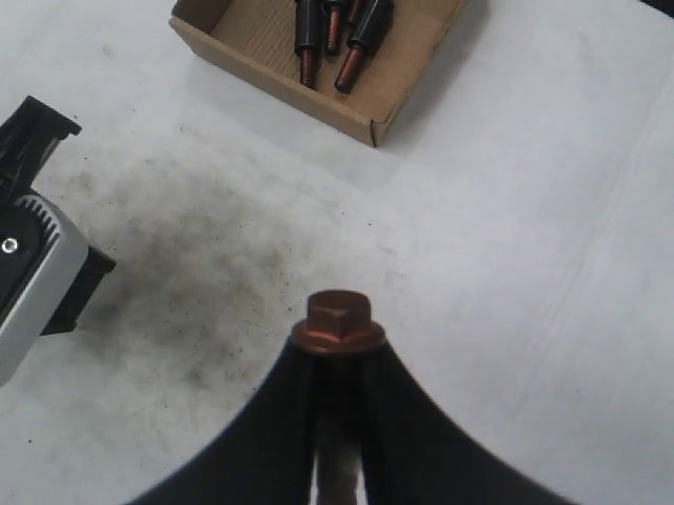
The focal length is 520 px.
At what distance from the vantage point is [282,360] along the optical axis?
0.331 feet

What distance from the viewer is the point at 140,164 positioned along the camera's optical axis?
353 millimetres

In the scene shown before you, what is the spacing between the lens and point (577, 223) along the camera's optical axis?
31.3 cm

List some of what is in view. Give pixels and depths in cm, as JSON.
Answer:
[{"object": "copper-coloured hex-head bolt", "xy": [337, 314], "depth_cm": 10.2}]

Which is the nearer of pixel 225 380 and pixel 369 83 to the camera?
pixel 225 380

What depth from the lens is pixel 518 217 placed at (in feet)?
1.041

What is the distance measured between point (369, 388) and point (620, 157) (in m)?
0.289

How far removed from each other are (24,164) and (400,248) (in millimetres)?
204

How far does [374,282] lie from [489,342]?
0.075 meters

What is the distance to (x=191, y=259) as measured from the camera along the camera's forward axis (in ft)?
1.095

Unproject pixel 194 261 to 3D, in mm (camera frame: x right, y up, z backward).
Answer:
(-93, -21, -333)

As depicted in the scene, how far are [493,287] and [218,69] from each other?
0.773ft

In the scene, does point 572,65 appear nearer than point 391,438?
No

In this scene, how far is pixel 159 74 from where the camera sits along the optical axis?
36.7 cm

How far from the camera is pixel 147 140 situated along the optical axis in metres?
0.356

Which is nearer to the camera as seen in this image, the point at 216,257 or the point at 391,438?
the point at 391,438

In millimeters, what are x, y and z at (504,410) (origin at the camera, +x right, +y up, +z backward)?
(94, -103, -294)

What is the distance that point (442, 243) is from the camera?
1.046ft
